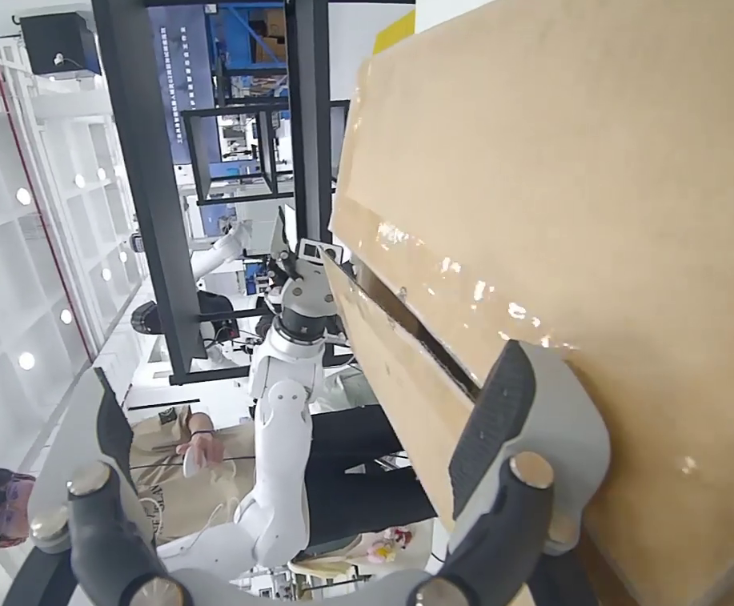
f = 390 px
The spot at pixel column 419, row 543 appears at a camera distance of 123.1 cm.
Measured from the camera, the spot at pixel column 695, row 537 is 7.4 cm away.
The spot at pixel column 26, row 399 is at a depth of 375.3 cm.
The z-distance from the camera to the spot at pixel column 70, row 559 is 6.4 cm.
